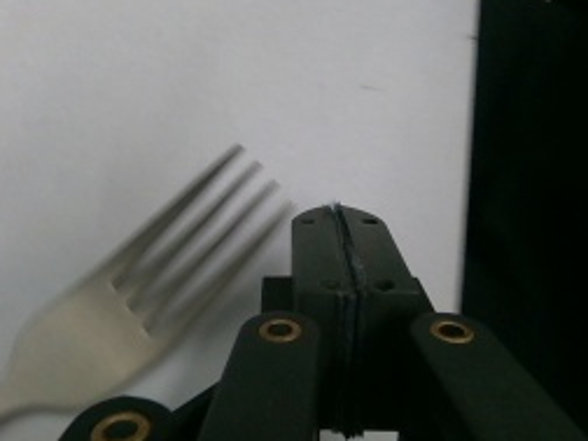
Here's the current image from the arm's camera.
what is distance of the surface at [337, 143] to the camera
about 5.4 inches
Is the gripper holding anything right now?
No, its jaws are closed and nothing appears to be held between them.
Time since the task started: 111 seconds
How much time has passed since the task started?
111 seconds
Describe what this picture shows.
A metal fork lies on a white surface beside a black robotic gripper with closed jaws, with a dark area along the right side.
